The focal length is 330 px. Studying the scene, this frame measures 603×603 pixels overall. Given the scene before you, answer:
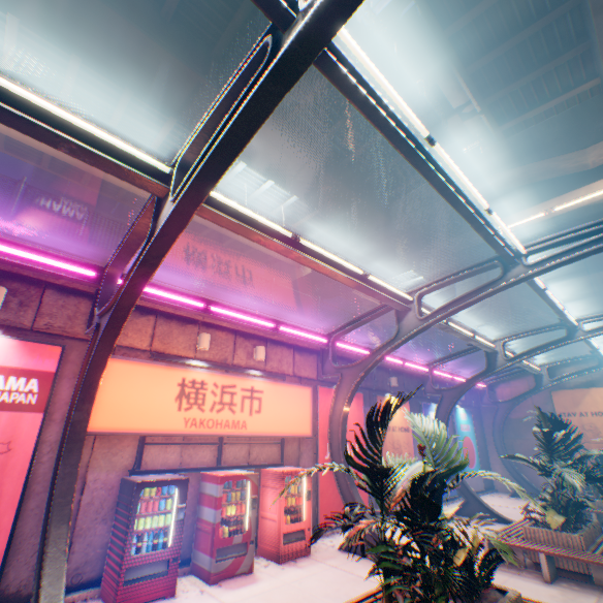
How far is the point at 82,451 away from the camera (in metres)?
5.56

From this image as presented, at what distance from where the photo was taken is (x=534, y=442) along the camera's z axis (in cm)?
1937

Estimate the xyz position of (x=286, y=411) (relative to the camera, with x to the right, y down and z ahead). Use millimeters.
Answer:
(-479, 3452, 10319)

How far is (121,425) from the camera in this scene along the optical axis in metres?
7.08

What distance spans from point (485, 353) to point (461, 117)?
24935 millimetres

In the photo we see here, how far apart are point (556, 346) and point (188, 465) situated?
1345 cm

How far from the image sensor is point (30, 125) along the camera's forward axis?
13.1 ft

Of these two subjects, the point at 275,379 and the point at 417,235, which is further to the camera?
the point at 417,235

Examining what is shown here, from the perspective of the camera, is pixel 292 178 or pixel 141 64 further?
pixel 292 178

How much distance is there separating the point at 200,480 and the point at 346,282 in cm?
602

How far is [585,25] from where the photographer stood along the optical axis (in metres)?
10.6

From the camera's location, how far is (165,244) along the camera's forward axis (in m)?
4.92

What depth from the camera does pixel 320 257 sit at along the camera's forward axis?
7.46m

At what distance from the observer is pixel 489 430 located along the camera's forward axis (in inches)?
832

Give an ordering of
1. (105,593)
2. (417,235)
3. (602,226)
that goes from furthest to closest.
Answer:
(417,235), (602,226), (105,593)

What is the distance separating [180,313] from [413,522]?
7034 mm

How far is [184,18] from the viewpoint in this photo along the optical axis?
10803mm

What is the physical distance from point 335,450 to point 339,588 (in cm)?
362

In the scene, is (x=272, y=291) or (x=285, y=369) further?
(x=272, y=291)

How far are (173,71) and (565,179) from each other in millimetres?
15687

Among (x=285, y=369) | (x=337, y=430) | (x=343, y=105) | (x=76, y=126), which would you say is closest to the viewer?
(x=76, y=126)

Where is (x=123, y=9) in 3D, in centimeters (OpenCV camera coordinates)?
(-513, -838, 949)

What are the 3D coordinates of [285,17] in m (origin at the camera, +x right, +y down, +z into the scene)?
(-0.16, -2.81, 3.29)
